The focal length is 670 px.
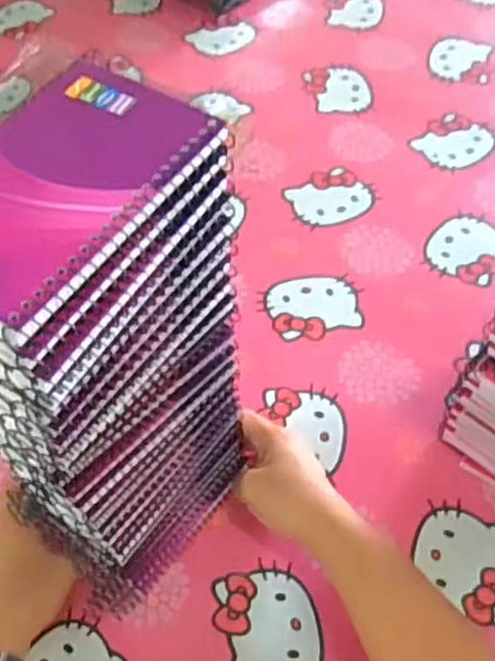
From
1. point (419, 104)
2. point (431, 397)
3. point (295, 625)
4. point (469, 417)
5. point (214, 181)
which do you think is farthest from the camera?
point (419, 104)

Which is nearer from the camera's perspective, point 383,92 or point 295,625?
point 295,625

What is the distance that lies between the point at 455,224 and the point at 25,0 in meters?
0.630

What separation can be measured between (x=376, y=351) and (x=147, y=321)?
323mm

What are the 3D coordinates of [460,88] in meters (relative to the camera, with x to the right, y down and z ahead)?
(0.230, -0.252, 0.818)

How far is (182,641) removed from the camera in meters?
0.429

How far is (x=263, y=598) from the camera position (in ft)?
1.471

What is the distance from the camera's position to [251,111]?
79.2 centimetres

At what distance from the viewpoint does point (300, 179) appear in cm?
72.5

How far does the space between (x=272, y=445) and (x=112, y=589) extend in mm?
144

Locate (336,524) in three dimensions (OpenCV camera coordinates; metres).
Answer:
(0.052, 0.115, 0.382)

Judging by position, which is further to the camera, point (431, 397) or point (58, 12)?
point (58, 12)

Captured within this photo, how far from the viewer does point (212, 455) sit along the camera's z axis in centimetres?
45.7

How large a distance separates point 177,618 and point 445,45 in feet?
2.373

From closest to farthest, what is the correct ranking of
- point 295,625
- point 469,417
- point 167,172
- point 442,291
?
point 167,172 → point 295,625 → point 469,417 → point 442,291

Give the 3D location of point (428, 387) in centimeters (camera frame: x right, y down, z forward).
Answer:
(14.7, 5.0, 56.0)

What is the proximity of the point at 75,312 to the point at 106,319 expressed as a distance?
0.018m

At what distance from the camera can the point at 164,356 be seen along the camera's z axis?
33.1cm

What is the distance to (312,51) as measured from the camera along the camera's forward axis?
86.7 centimetres

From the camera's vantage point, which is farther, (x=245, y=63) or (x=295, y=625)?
(x=245, y=63)

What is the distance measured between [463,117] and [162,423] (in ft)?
1.838

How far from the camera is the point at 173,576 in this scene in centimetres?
45.7

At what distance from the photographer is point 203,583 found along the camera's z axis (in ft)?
1.489
